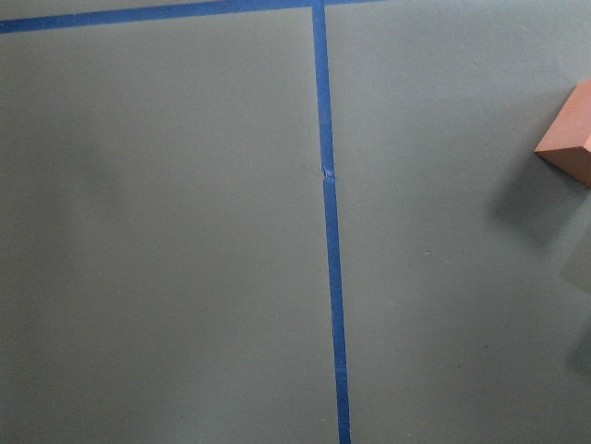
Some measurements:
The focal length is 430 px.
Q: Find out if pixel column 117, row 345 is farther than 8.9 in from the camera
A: yes
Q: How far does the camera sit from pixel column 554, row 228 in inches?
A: around 13.5 in
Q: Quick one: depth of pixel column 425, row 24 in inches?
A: around 12.9 in
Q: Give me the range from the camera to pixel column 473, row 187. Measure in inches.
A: around 13.4 in
